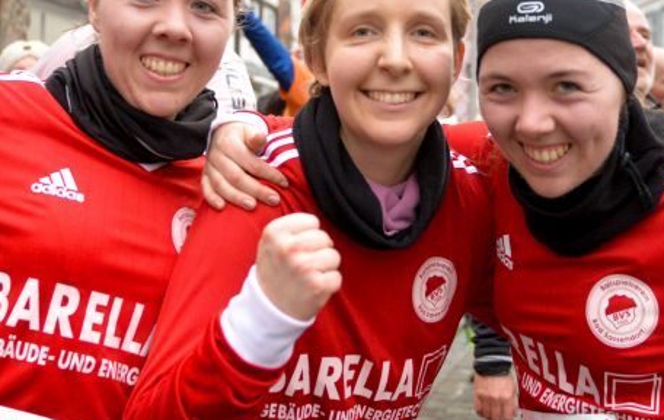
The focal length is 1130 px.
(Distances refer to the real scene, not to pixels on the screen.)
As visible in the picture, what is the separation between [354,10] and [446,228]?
46 cm

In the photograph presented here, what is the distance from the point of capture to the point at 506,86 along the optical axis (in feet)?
6.85

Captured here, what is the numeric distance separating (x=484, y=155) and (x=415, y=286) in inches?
16.7

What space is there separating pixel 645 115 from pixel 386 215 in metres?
0.55

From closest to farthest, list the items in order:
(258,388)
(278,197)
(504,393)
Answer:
(258,388), (278,197), (504,393)

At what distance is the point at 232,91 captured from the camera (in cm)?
322

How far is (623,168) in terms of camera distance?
205 cm

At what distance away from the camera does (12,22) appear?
7.89 m

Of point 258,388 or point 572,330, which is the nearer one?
point 258,388

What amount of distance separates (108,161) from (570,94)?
86cm

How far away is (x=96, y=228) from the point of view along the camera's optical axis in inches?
79.6

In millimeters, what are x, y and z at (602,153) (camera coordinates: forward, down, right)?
(2040, -103, 494)

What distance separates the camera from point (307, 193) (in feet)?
6.72

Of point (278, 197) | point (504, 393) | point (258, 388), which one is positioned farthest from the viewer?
point (504, 393)

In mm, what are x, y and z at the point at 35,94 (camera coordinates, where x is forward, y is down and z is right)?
(2136, -219, -558)

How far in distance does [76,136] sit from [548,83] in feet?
2.86

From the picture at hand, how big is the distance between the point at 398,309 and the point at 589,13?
0.65 metres

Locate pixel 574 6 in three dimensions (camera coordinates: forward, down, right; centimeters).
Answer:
(204, -37, 45)

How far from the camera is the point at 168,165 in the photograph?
2169 millimetres

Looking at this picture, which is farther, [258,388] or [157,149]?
[157,149]

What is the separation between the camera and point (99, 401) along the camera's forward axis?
1.99 m

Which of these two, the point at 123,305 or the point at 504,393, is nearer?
the point at 123,305

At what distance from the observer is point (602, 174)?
6.72 feet
